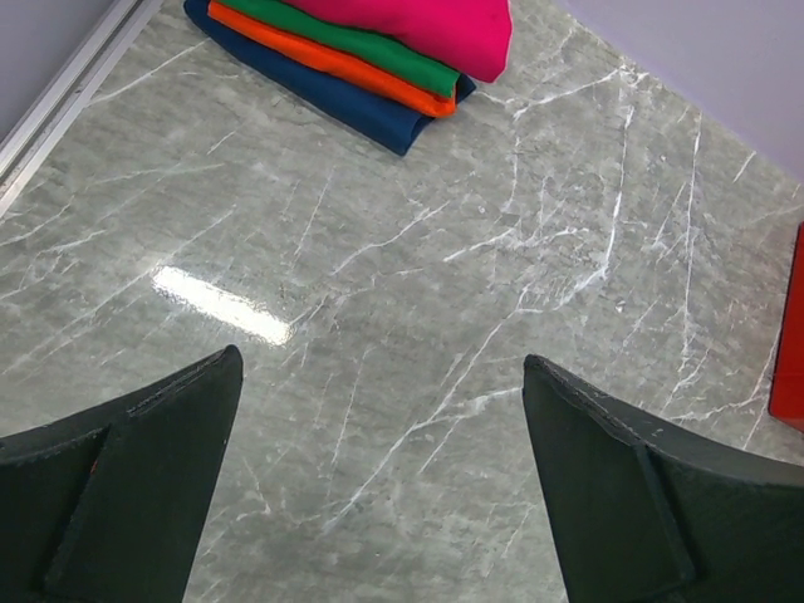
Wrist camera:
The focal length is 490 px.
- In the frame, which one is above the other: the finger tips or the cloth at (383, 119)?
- The cloth at (383, 119).
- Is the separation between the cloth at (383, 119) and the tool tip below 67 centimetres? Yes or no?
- Yes.
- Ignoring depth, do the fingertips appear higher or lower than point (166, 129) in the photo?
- Lower.
